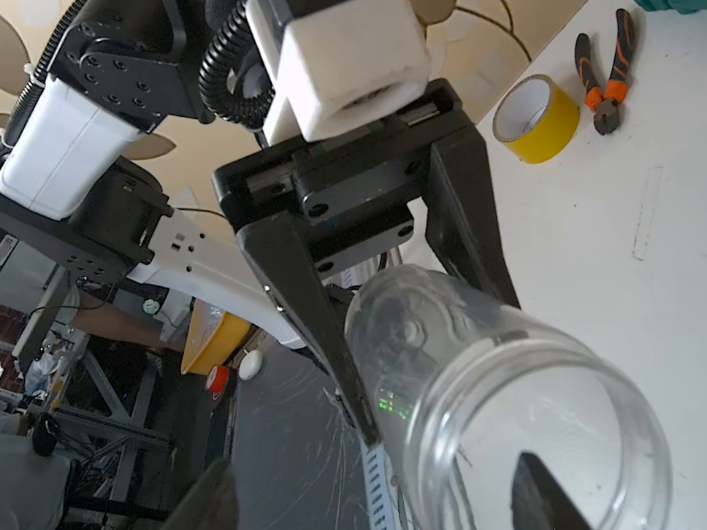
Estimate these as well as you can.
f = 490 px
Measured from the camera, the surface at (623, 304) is 0.428 m away.
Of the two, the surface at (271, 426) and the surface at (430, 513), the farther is the surface at (271, 426).
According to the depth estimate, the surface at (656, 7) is 0.495 m from the camera.
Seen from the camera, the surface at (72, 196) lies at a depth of 0.358 m.
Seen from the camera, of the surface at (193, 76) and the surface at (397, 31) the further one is the surface at (193, 76).
